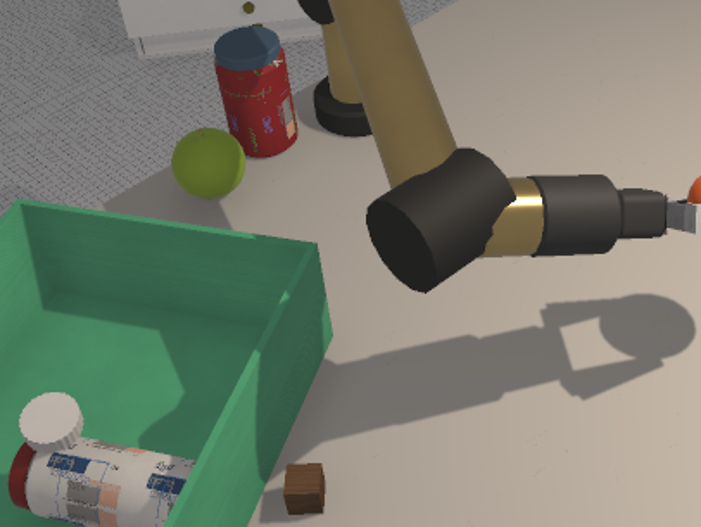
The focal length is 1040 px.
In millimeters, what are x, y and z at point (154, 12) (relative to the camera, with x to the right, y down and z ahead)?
(-449, -576, 2407)

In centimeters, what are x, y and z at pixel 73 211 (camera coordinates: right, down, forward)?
(-25.4, -4.8, 97.9)

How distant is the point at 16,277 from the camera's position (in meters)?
1.009

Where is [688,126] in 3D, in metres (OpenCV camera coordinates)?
(0.388, -0.157, 1.167)

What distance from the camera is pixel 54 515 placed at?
33.22 inches

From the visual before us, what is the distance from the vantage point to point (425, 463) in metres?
0.878

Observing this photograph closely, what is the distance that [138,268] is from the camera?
1007 mm

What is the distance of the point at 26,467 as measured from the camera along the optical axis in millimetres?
846

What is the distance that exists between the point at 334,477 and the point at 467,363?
0.164 m

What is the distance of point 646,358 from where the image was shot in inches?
36.66

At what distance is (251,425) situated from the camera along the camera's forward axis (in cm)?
83.0

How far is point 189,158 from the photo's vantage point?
1113 mm

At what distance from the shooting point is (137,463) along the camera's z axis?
82.7cm
